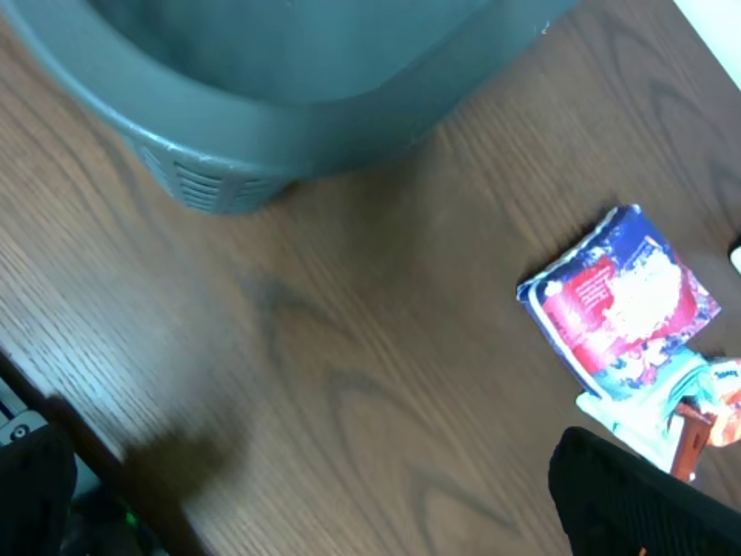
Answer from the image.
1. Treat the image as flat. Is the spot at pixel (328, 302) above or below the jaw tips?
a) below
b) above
b)
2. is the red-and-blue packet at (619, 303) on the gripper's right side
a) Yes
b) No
a)
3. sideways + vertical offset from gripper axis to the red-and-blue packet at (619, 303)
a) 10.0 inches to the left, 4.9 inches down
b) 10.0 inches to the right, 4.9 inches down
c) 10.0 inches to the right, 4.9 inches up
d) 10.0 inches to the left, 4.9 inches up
b)
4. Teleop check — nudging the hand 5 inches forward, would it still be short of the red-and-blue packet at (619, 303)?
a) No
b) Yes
b)
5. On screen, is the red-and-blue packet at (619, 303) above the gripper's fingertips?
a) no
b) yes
b)
